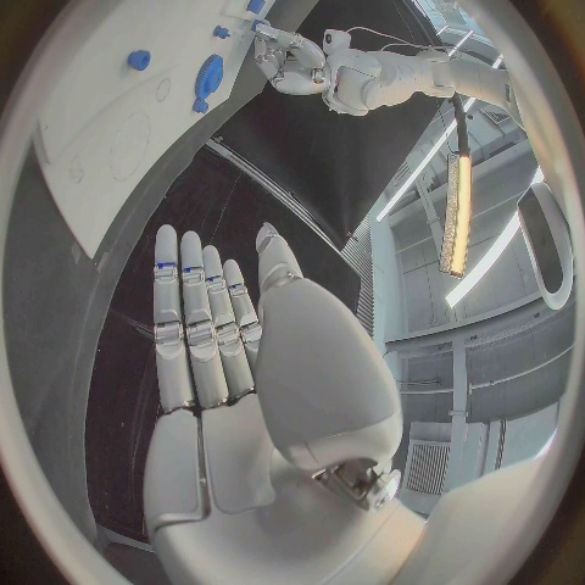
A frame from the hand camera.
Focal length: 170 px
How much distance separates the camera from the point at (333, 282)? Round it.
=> Approx. 49 in.
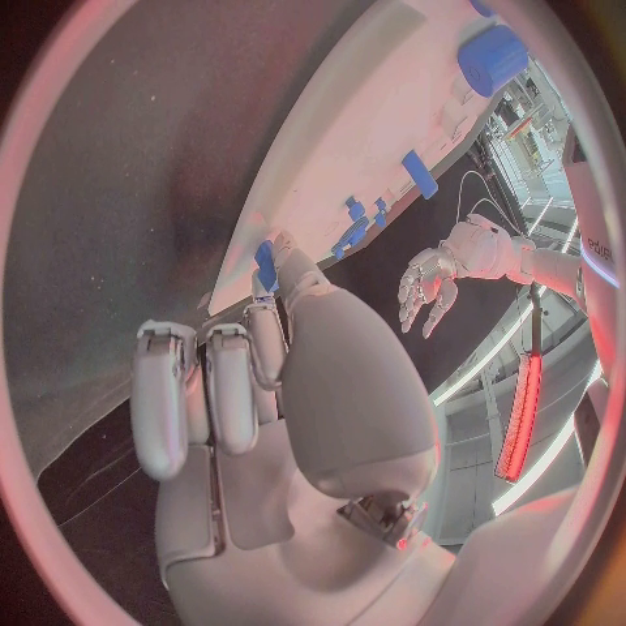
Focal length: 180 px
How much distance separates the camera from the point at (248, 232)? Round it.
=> Approx. 4 in.
